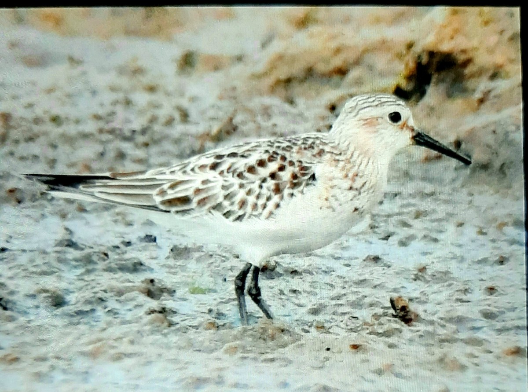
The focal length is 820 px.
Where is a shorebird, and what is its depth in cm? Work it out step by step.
Position in the image: (269, 186)
Edges: (28, 176), (465, 157)
Apparent size = sqrt((465 - 28)^2 + (176 - 157)^2) = 437 px
True size ≈ 18.5 cm
Depth = focal length * true size / apparent size = 820 * 18.5 / 437 = 34.7 cm
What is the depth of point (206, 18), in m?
0.356
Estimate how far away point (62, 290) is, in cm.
34.4
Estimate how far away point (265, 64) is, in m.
0.356
